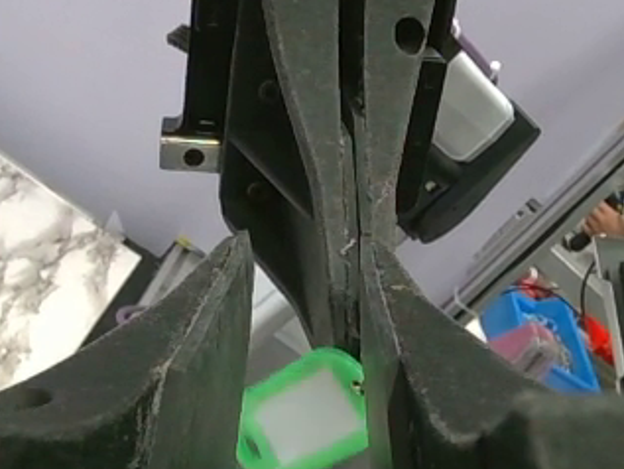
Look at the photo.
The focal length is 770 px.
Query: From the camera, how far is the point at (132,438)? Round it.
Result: about 0.07 m
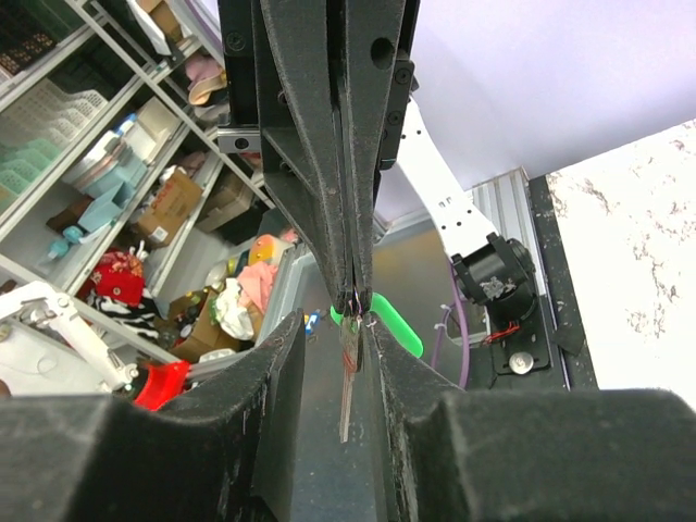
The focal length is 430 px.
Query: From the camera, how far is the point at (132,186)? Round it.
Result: about 2.06 m
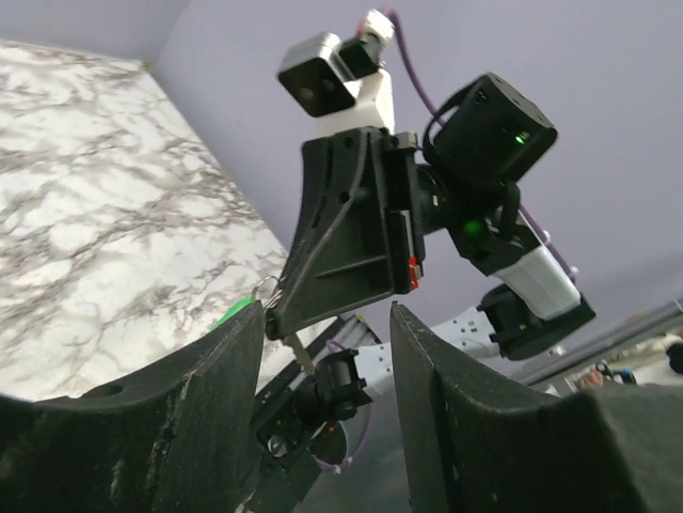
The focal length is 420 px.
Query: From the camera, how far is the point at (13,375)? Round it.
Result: about 0.43 m
